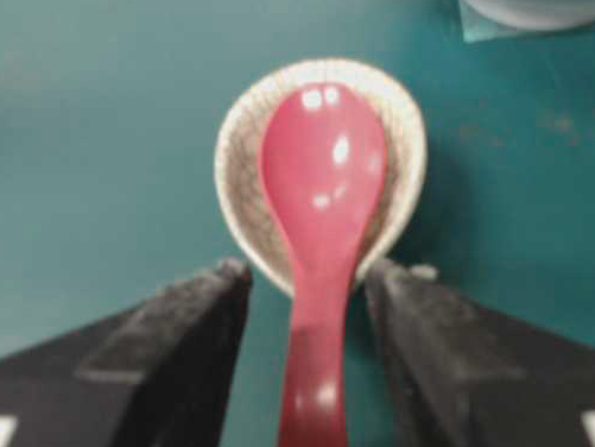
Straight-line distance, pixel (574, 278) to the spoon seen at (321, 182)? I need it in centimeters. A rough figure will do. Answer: 8 cm
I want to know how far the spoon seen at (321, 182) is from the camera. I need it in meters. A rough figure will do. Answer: 0.23 m
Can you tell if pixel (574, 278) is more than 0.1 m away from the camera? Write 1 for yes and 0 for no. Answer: 1
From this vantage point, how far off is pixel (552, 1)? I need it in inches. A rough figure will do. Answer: 10 in
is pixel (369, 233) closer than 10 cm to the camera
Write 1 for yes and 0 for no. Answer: 0
